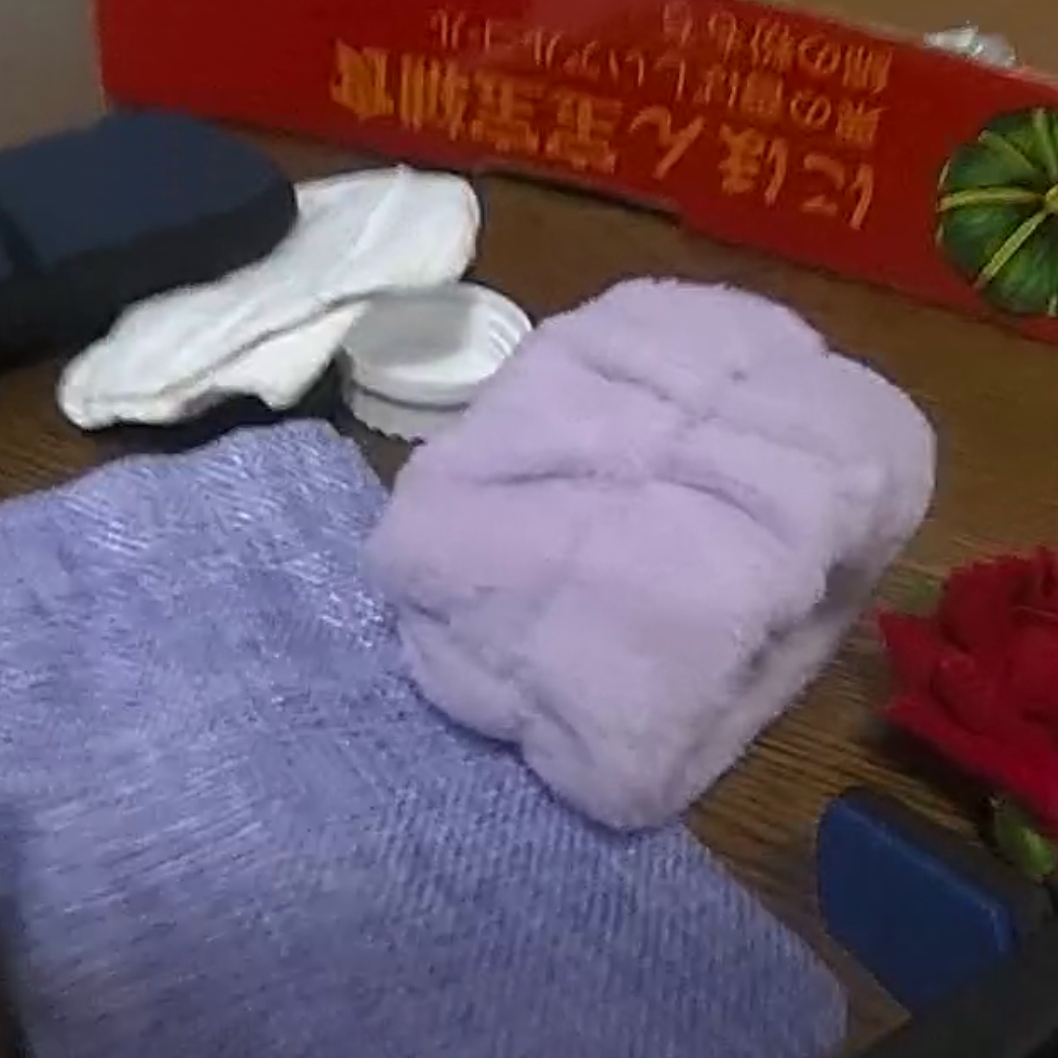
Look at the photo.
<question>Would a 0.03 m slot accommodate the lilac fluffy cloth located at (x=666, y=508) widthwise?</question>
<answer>No.</answer>
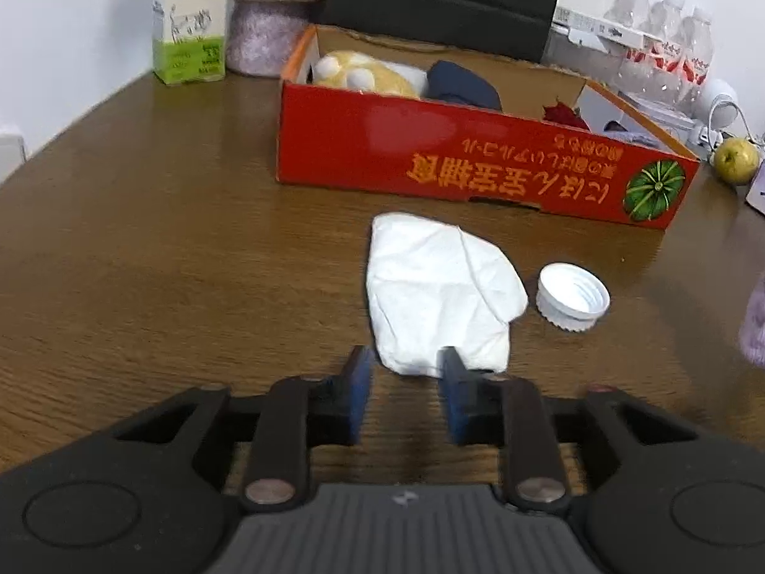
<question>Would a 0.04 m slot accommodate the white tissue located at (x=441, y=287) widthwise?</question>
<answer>No.</answer>
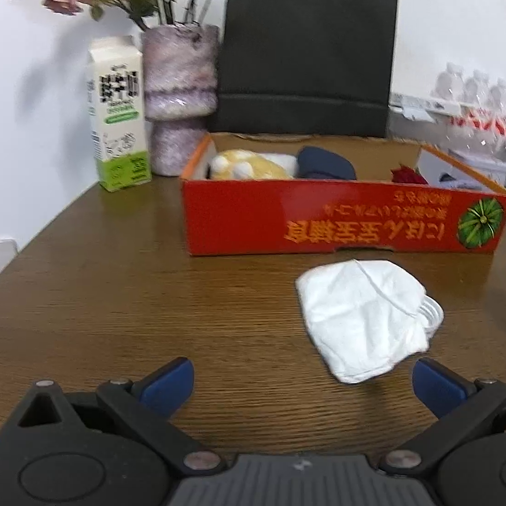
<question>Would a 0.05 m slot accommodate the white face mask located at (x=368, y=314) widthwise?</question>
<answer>No.</answer>
